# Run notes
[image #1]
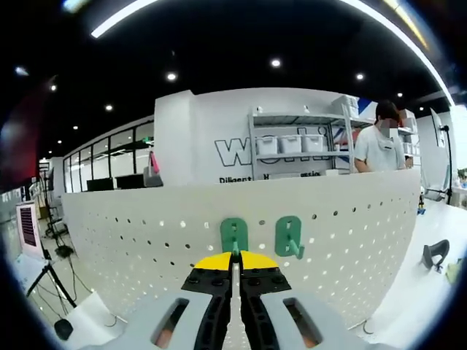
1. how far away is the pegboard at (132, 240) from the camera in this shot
0.15 m
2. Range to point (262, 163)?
2.49 m
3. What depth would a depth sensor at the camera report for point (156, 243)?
0.15 m
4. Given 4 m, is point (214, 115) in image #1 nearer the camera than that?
Yes
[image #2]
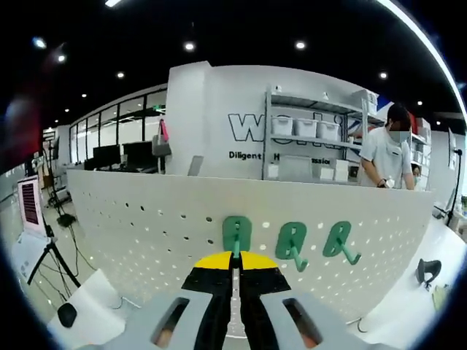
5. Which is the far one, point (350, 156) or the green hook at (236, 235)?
Point (350, 156)
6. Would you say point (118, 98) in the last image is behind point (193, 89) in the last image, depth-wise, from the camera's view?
Yes
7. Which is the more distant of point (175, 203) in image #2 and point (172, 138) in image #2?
Point (172, 138) in image #2
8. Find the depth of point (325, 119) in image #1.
2.00 m
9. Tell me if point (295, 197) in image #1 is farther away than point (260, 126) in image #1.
No
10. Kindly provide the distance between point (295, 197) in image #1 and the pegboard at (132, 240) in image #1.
0.20 m
